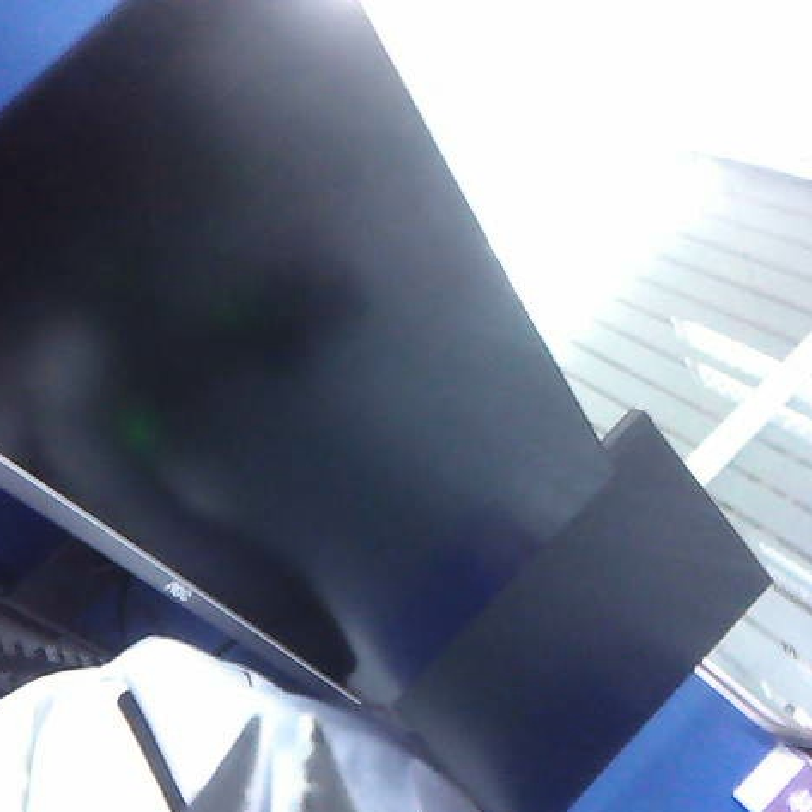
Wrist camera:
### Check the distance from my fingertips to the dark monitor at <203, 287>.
Around 43.4 cm, I'd say.

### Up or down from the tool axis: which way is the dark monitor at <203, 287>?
The gripper should go down.

